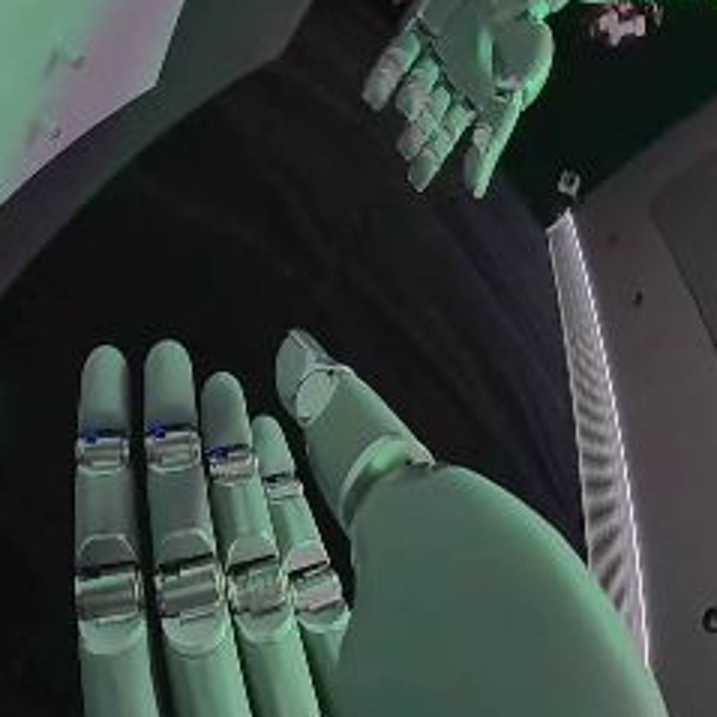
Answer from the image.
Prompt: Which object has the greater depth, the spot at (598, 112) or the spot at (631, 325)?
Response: the spot at (598, 112)

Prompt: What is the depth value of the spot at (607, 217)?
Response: 8 feet

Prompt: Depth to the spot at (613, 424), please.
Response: 5 feet

